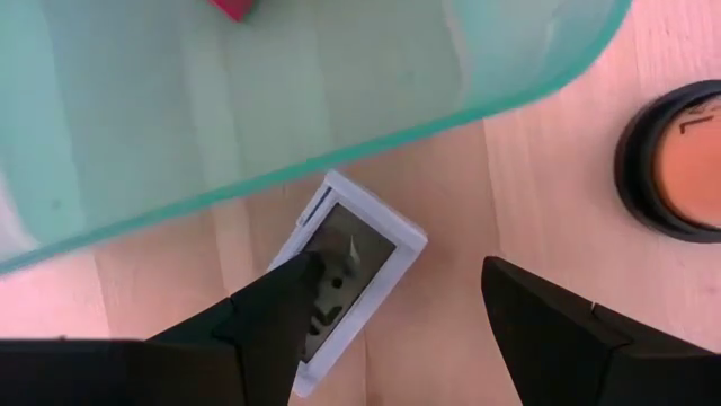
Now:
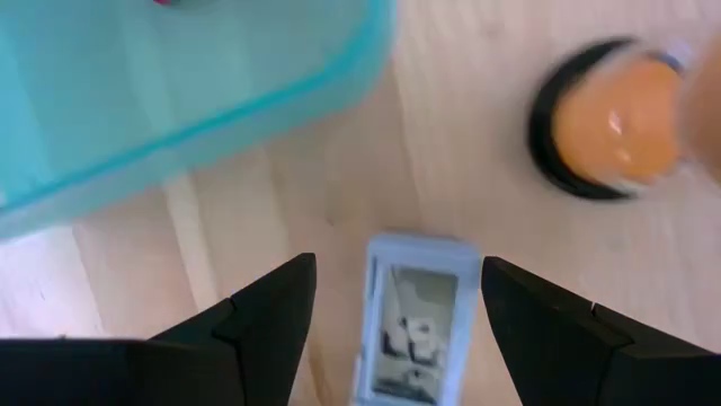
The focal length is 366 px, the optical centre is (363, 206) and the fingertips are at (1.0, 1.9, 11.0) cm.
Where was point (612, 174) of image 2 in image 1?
[712, 208]
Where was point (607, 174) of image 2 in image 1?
[707, 208]
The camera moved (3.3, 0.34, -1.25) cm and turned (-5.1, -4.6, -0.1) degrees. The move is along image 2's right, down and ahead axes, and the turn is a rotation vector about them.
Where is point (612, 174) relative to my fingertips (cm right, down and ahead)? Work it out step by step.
Same point in image 1: (712, 208)
Lens distortion: small
Corrected for the turn = (712, 208) rotated by (5.1, 4.6, 0.1) degrees = (774, 175)
Disparity in x = 774 − 612 = 162 px
Pixels from centre = 774 − 363 = 411 px
Depth = (focal length × move right − pixels from centre × move ahead) ÷ disparity = (366 × 3.3 − 411 × (-1.25)) ÷ 162 = (1207.8 − (-513.75)) ÷ 162 = 1721.55 ÷ 162 = 10.6 cm
Right of the camera = (x − centre x) × depth ÷ focal length = (612 − 363) × 10.6 ÷ 366 = 7.2 cm
Down from the camera = (y − centre y) × depth ÷ focal length = (174 − 206) × 10.6 ÷ 366 = -0.9 cm
From the fingertips = (right, down, depth) − fingertips = (7.2, -0.9, 10.6) − (1.0, 1.9, 11.0) = (6.2, -2.8, -0.4) cm
Between the fingers? no
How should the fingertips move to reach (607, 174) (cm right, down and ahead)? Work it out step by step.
Same point in image 1: (707, 208)
Lens distortion: small
Corrected for the turn = (707, 208) rotated by (5.1, 4.6, 0.1) degrees = (768, 175)
Disparity in x = 768 − 607 = 161 px
Pixels from centre = 768 − 363 = 405 px
Depth = (focal length × move right − pixels from centre × move ahead) ÷ disparity = (366 × 3.3 − 405 × (-1.25)) ÷ 161 = (1207.8 − (-506.25)) ÷ 161 = 1714.05 ÷ 161 = 10.6 cm
Right of the camera = (x − centre x) × depth ÷ focal length = (607 − 363) × 10.6 ÷ 366 = 7.1 cm
Down from the camera = (y − centre y) × depth ÷ focal length = (174 − 206) × 10.6 ÷ 366 = -0.9 cm
From the fingertips = (right, down, depth) − fingertips = (7.1, -0.9, 10.6) − (1.0, 1.9, 11.0) = (6.1, -2.8, -0.4) cm
Between the fingers? no
